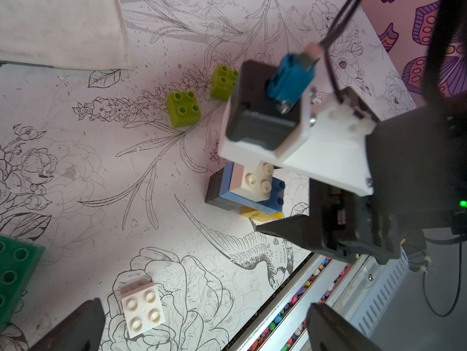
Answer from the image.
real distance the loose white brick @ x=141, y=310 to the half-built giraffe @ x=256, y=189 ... 14.1 centimetres
